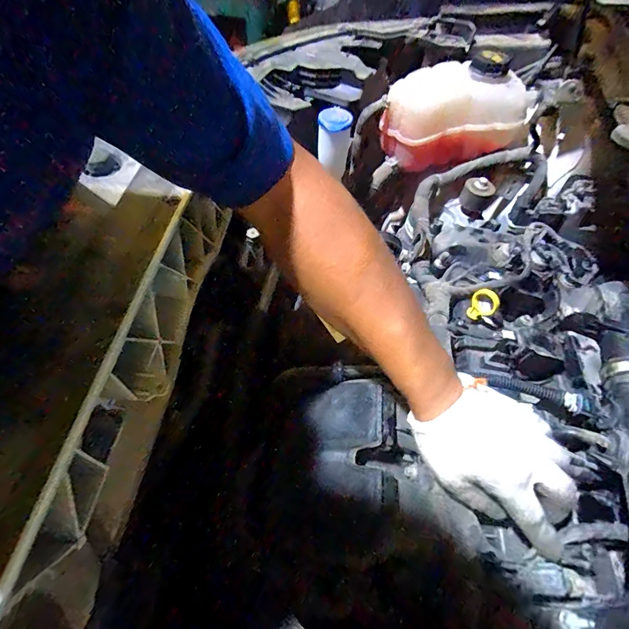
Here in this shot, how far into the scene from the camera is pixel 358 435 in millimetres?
395

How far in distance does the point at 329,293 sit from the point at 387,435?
16.9 cm

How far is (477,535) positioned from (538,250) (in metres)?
0.398

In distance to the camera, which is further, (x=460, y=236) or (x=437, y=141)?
(x=437, y=141)

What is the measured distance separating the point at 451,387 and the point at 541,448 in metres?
0.090

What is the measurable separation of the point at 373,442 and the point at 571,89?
591 millimetres

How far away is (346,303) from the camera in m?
0.325

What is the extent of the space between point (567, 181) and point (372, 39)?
0.404 m

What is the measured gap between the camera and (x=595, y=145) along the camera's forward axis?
590mm

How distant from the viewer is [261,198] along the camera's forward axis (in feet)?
1.067

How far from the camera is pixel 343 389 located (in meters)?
0.426

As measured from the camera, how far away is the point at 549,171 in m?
0.646

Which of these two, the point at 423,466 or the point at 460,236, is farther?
the point at 460,236

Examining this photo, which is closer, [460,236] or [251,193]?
[251,193]

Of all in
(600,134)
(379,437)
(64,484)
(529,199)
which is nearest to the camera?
(64,484)

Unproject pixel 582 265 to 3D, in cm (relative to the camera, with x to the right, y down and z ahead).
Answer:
(42.5, -7.7, 60.3)

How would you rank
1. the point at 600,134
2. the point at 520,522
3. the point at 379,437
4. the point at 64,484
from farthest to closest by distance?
the point at 600,134 > the point at 379,437 > the point at 520,522 > the point at 64,484

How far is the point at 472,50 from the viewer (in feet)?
2.292

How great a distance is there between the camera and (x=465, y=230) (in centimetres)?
58.2

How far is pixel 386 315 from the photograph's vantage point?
0.314 meters

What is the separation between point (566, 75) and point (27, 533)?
796mm

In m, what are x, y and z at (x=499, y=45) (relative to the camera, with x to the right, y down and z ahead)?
(0.343, -0.498, 0.706)

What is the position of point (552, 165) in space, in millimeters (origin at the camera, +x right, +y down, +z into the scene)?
(401, -250, 641)
